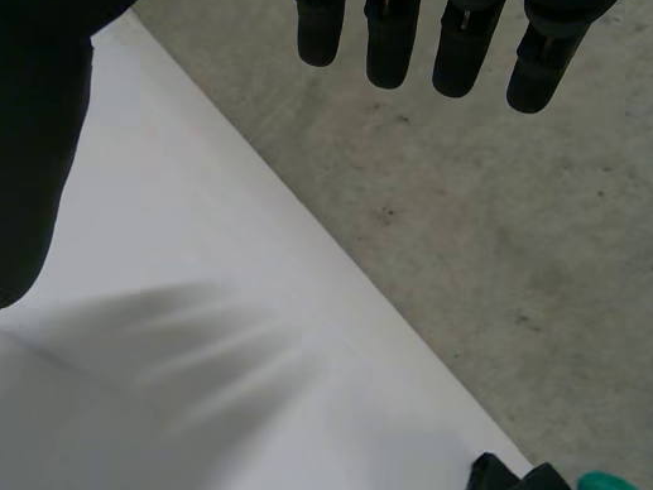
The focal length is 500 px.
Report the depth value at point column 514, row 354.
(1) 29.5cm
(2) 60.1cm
(2) 60.1cm
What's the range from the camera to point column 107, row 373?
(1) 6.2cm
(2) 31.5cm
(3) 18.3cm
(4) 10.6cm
(3) 18.3cm
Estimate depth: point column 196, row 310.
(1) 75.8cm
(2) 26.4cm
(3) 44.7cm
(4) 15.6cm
(2) 26.4cm
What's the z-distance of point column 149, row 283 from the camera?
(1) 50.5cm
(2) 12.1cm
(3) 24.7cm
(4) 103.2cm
(3) 24.7cm
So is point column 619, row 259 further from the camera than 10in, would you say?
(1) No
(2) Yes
(2) Yes
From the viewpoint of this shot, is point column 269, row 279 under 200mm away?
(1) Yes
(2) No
(2) No
